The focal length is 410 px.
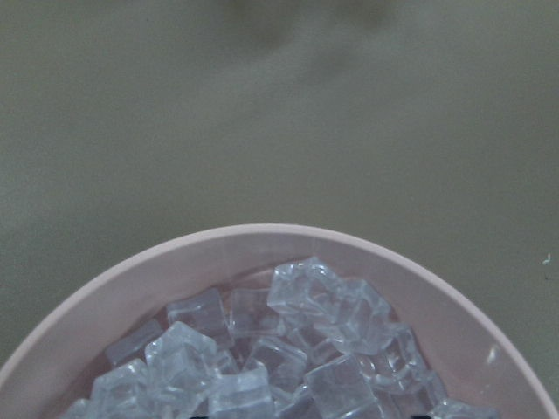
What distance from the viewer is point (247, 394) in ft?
0.526

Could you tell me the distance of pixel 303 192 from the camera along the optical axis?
0.249 meters

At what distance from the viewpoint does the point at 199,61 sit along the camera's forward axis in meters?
0.269

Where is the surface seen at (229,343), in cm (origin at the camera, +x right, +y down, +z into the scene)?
(-2.3, 6.0, 18.4)

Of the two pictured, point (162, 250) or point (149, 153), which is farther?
point (149, 153)

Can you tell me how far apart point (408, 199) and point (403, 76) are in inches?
3.39

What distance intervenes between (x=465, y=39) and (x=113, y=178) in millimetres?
253

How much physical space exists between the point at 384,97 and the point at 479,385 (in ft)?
0.581

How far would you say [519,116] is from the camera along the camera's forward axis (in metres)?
0.268

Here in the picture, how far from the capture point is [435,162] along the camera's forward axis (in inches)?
10.12

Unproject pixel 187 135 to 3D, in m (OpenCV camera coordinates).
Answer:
(-0.058, -0.048, 0.255)

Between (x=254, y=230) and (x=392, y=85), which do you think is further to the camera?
(x=392, y=85)

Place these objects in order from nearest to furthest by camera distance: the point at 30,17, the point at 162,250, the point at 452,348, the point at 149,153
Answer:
the point at 452,348 < the point at 162,250 < the point at 149,153 < the point at 30,17

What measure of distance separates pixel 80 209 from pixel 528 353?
0.891 ft

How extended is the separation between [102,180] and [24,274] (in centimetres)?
6.8

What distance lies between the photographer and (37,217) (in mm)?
238

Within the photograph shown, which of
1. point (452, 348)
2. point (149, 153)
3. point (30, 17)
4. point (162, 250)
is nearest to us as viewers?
point (452, 348)

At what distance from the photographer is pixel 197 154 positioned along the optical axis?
25.2 centimetres

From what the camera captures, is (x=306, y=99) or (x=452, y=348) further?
(x=306, y=99)

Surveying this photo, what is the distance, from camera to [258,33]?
0.907 ft

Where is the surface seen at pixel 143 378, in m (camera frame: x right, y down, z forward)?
(-0.056, 0.068, 0.165)

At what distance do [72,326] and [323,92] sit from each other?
202mm

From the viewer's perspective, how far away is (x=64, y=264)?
0.232 m
